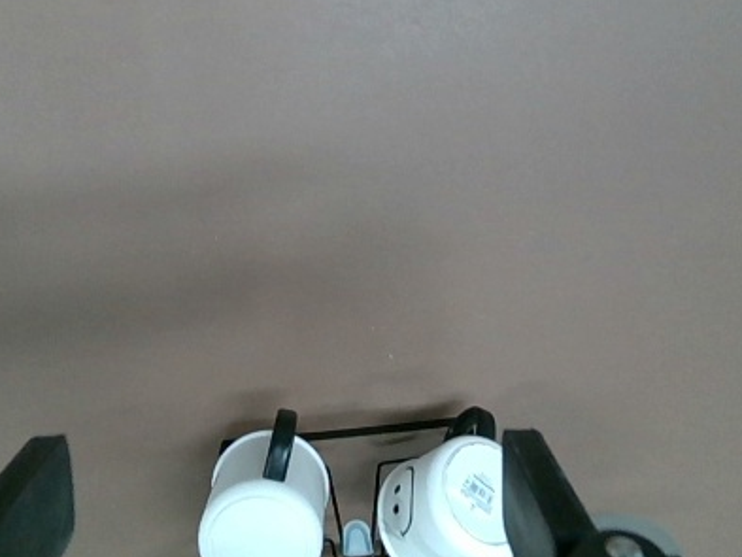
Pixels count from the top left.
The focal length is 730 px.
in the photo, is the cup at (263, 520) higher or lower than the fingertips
Lower.
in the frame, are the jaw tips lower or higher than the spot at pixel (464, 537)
Higher.
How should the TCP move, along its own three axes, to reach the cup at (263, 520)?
Left by 1.4 in, down by 8.3 in and forward by 12.2 in.
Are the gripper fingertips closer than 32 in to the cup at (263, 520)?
Yes.
